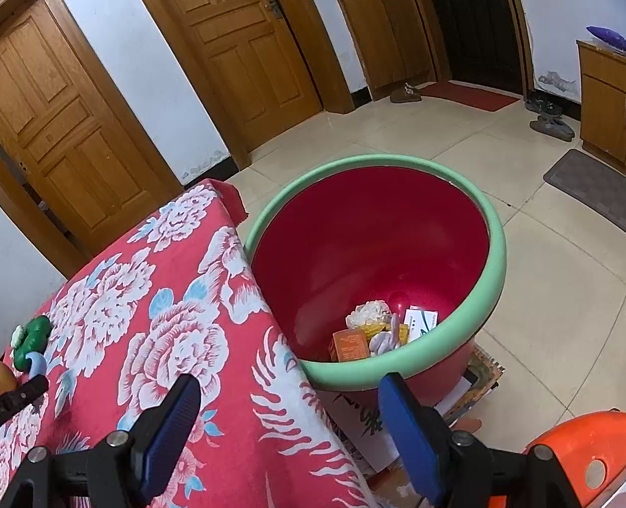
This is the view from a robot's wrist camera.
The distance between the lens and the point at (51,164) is 140 centimeters.
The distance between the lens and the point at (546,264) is 73 centimeters.
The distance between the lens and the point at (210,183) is 44 centimeters.
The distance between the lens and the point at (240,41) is 169 centimeters.
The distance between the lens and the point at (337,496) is 11 centimeters.
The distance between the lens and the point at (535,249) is 78 centimeters.
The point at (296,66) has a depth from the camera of 201 centimeters.
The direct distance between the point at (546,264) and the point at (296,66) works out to 208 centimeters.
